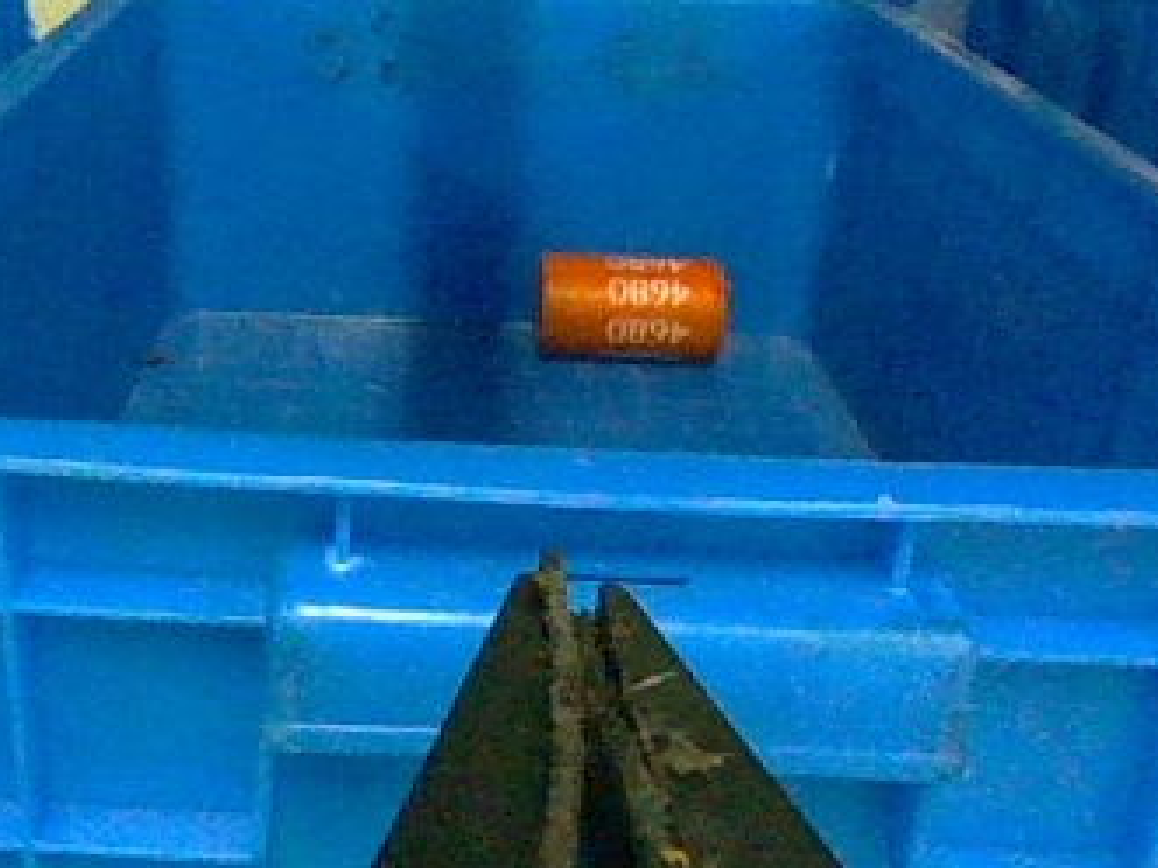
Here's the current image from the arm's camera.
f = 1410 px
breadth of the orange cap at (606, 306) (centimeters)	4.3
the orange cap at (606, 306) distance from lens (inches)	23.3
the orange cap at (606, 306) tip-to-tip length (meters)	0.078
